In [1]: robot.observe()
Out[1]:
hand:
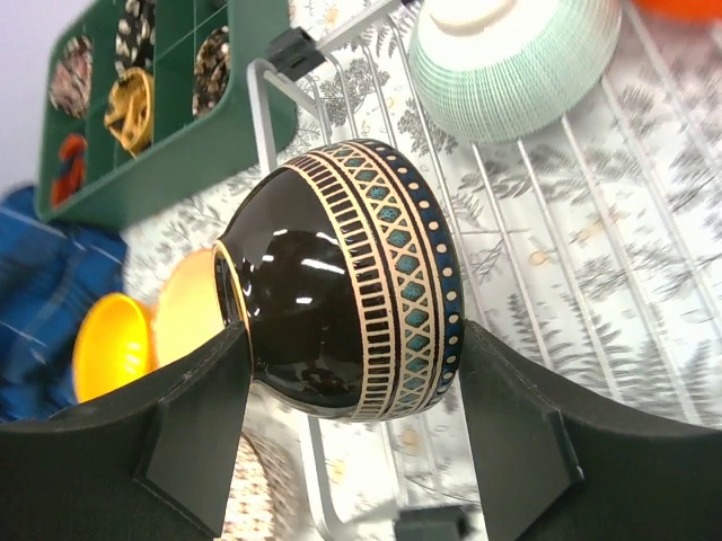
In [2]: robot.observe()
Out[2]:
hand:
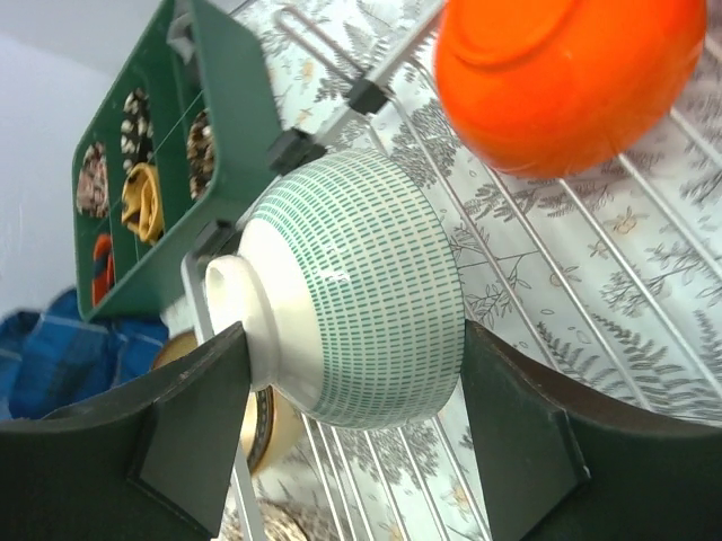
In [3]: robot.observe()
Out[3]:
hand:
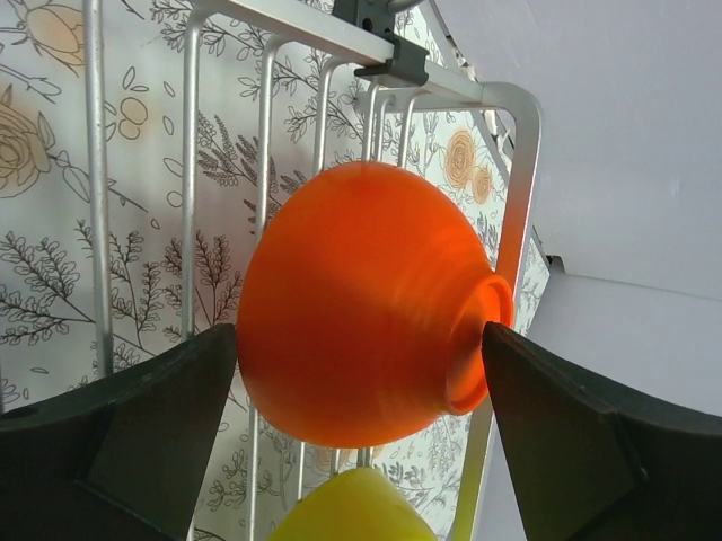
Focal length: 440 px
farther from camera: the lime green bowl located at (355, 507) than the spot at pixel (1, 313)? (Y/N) Y
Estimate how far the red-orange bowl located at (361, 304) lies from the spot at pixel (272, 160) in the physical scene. approximately 9.7 centimetres
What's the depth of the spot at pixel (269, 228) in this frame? approximately 13.7 centimetres
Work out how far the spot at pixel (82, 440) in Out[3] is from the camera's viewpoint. approximately 6.8 centimetres
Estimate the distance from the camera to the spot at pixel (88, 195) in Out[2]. approximately 54.1 centimetres
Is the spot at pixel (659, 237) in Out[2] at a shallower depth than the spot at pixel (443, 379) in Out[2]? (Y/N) N
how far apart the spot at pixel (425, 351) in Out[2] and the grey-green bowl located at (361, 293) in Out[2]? approximately 2.7 centimetres
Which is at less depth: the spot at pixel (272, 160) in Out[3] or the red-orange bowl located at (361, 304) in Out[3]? the red-orange bowl located at (361, 304) in Out[3]
